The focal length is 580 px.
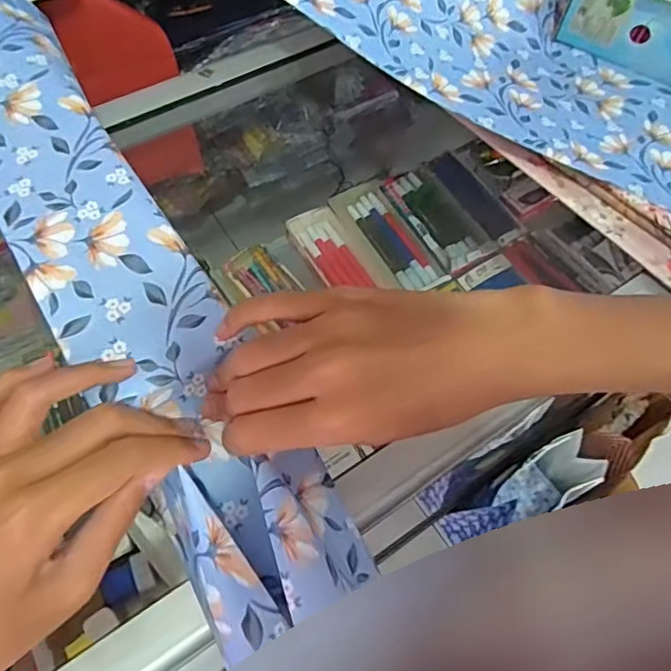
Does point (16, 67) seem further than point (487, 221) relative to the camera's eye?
No

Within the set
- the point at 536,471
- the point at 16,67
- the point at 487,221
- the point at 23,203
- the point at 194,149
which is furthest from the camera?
the point at 536,471

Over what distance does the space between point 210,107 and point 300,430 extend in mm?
1092

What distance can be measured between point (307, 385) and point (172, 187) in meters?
1.04

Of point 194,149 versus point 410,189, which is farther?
point 194,149

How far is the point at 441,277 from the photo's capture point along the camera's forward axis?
0.64 m

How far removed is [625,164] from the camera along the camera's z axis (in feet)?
1.43

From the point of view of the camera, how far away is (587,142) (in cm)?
44.4

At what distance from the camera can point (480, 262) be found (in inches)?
25.09

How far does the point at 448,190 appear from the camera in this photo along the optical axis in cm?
69.8

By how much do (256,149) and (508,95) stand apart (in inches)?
40.04

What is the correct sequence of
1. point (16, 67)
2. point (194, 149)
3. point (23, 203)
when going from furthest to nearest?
point (194, 149) > point (16, 67) > point (23, 203)

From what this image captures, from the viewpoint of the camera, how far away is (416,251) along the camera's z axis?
66.8 cm

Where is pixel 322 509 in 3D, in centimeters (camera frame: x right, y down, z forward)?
(-0.7, 8.2, 28.6)

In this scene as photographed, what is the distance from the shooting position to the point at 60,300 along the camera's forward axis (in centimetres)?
27.4

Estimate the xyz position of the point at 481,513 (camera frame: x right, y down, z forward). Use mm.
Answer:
(291, 351, 1210)

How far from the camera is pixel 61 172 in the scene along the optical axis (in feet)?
1.01

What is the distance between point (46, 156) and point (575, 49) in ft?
1.46

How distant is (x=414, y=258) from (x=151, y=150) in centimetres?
69.9

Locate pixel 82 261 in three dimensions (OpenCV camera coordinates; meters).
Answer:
(-0.128, -0.039, 0.284)

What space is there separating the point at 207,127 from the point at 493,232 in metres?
0.89

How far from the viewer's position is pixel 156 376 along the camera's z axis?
262 mm

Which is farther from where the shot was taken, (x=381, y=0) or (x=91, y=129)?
(x=381, y=0)
